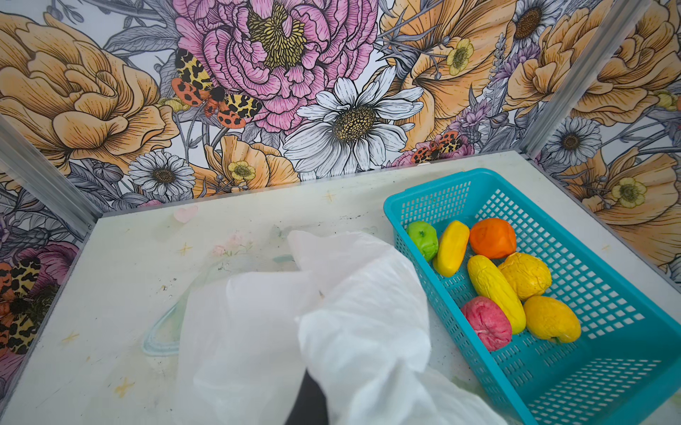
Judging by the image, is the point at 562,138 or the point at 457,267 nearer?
the point at 457,267

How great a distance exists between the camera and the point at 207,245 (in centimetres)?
50.1

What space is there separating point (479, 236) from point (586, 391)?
229 mm

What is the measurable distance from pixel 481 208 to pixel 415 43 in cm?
34.5

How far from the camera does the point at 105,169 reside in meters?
0.506

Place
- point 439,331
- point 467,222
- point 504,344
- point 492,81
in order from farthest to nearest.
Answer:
point 492,81, point 467,222, point 439,331, point 504,344

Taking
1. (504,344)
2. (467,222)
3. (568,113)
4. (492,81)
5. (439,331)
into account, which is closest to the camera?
(504,344)

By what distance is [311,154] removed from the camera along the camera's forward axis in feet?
1.958

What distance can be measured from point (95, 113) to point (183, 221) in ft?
0.779

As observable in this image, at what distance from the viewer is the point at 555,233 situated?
0.402 m

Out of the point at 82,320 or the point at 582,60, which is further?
the point at 582,60

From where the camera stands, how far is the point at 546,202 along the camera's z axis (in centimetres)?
58.4

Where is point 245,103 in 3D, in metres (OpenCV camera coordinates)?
(-0.171, -0.188, 0.478)

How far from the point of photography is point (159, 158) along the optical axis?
517 mm

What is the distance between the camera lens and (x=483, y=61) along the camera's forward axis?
52.8 cm

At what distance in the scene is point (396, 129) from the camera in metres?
0.600

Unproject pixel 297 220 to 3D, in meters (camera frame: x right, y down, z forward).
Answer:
(-0.078, 0.035, 0.544)

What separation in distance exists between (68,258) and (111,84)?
373mm

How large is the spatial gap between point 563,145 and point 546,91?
15.2cm

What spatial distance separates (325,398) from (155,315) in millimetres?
478

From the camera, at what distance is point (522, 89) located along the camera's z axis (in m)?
0.605

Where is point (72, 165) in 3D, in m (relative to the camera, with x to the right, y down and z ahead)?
(-0.527, -0.074, 0.486)

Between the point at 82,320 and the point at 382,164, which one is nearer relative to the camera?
the point at 82,320
